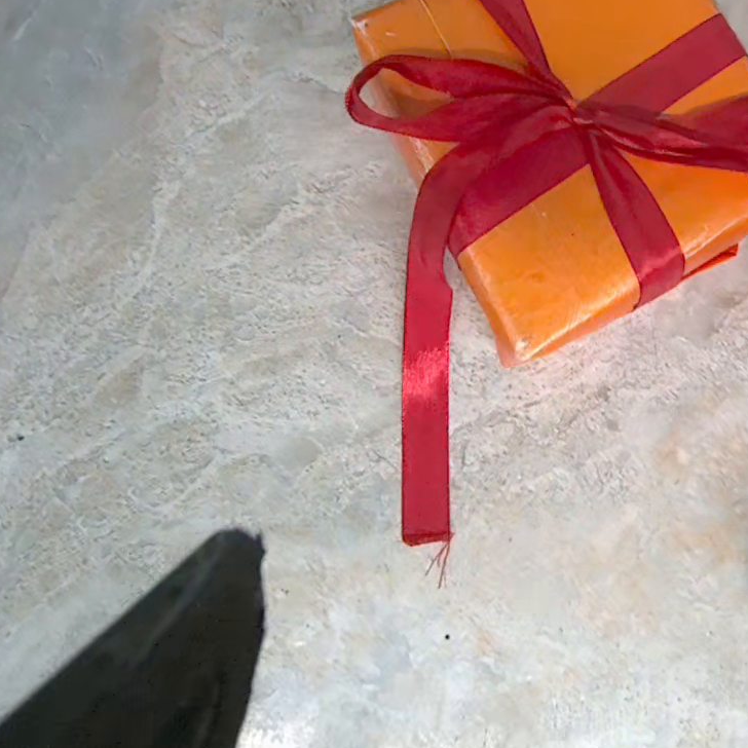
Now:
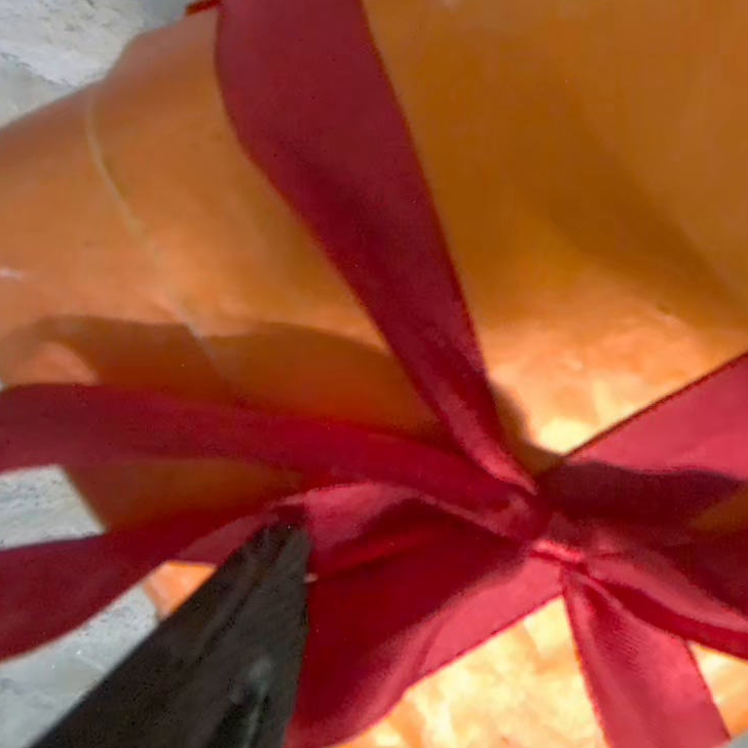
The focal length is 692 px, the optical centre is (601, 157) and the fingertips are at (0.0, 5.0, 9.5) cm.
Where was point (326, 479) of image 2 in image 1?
[494, 91]
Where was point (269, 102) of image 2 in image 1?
out of view
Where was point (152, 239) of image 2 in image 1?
[437, 23]
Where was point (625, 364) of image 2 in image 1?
[601, 65]
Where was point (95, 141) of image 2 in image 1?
out of view
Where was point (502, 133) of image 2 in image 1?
out of view
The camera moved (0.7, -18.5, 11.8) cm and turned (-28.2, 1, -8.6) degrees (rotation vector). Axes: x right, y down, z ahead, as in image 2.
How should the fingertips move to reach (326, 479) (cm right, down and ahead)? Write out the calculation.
Match in image 1: (494, 91)
Lens distortion: small
Without the rotation = (494, 91) rotated by (28.2, -1, 8.6) degrees = (501, -325)
Disparity in y = -325 - 479 = -804 px
Pixels from centre = -325 - 157 = -482 px
Depth = (focal length × move down - pixels from centre × move ahead) / disparity = (692 × (-18.5) - (-482) × 11.8) / (-804) = (-12802 - (-5687.6)) / (-804) = -7114.4 / (-804) = 8.8 cm
Right of the camera ≈ -3.5 cm
Down from the camera ≈ 3.8 cm
Offset = (right, down, depth) - fingertips = (-3.5, 3.8, 8.8) - (0.0, 5.0, 9.5) = (-3.5, -1.2, -0.7) cm
Between the fingers? maybe
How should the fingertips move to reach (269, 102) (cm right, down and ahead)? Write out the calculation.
Match in image 1: out of view, so can't triangulate
Estimated depth ≈ 8.7 cm
Right of the camera = (x - centre x) × depth / focal length = (269 - 601) × 8.7 / 692 = -4.2 cm
Down from the camera = (y - centre y) × depth / focal length = (102 - 157) × 8.7 / 692 = -0.7 cm
Offset = (right, down, depth) - fingertips = (-4.2, -0.7, 8.7) - (0.0, 5.0, 9.5) = (-4.2, -5.7, -0.8) cm
Between the fingers? no
